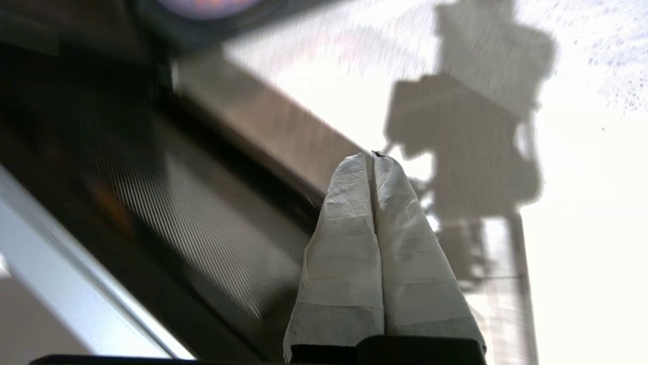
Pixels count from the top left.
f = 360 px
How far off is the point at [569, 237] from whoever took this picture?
327 millimeters

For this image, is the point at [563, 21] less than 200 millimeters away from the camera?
no

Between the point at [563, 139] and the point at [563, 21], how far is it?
109 millimeters

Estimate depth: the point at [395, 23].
367 millimeters

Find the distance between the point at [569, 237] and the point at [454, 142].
141 millimeters

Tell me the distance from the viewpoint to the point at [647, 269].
308 millimeters

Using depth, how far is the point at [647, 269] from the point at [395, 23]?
335 millimeters

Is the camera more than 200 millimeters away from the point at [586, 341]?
yes

